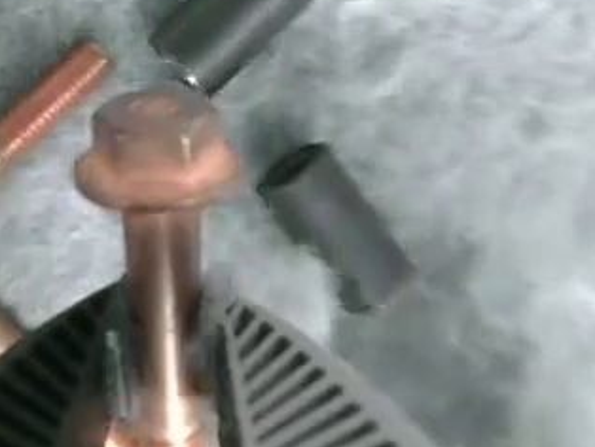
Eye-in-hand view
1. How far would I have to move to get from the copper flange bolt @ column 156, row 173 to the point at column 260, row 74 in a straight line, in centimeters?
8.2 cm
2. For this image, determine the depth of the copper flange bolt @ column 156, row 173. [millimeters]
101 mm
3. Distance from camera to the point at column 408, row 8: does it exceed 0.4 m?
No
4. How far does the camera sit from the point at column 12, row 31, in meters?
0.161 m
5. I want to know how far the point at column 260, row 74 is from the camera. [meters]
0.178 m
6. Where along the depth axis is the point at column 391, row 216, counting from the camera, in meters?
0.192 m
